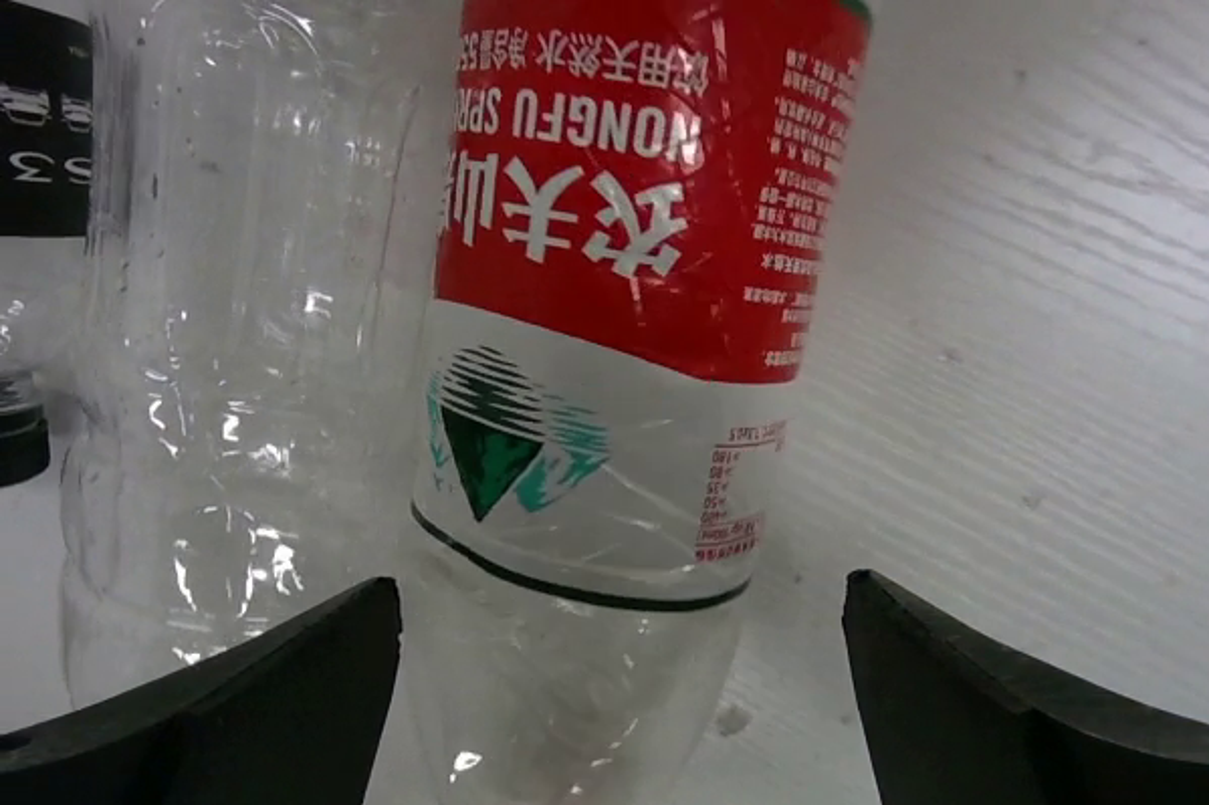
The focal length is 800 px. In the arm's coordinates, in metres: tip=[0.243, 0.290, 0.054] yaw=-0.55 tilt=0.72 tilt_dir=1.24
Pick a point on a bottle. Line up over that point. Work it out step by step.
Bottle: at (648, 150)
Spot straight below the gripper: (621, 592)
Offset right in the picture ≈ 0.013 m
Offset up in the picture ≈ 0.070 m
Picture right, in the arm's axes = (cos(yaw), sin(yaw)) = (cos(-0.55), sin(-0.55)) = (0.853, -0.523)
Picture up, in the arm's axes = (-sin(yaw), cos(yaw)) = (0.523, 0.853)
Move = offset right × picture right + offset up × picture up = 0.013 × (0.853, -0.523) + 0.070 × (0.523, 0.853) = (0.048, 0.053) m
Target = tip + move = (0.243, 0.290) + (0.048, 0.053) = (0.291, 0.343) m
Distance to move = √(0.048² + 0.053²) = 0.072 m
Lined up before moving (within 0.02 m)? 0.072 ≥ 0.02, so no
